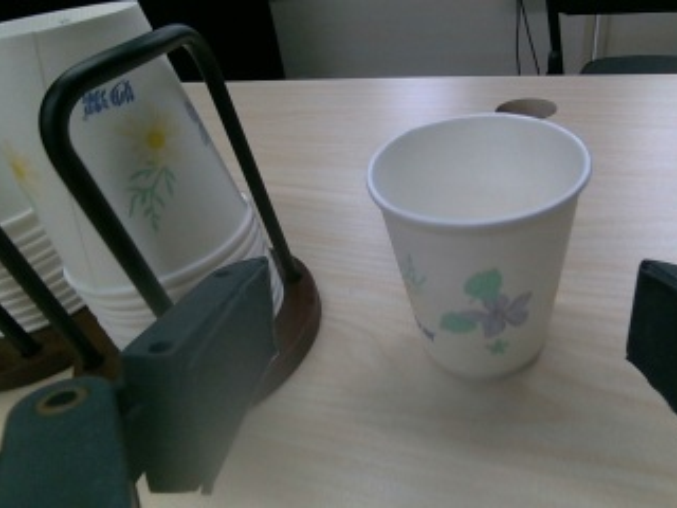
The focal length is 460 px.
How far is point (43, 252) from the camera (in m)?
0.206
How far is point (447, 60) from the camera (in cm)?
146.9
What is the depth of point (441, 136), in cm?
17.8
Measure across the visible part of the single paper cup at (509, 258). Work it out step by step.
True size ≈ 9.3 cm
Edges: (459, 118), (542, 347)
Apparent size = √((542 − 459)² + (347 − 118)²) = 244 px
